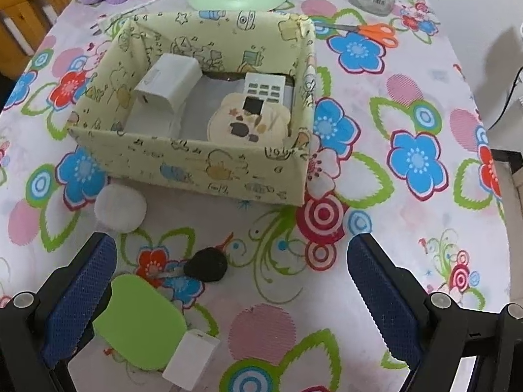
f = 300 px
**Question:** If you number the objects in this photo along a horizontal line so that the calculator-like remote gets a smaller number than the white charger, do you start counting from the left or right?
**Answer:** right

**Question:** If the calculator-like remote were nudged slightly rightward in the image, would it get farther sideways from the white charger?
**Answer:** yes

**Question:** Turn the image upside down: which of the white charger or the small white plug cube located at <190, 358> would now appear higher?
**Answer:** the small white plug cube

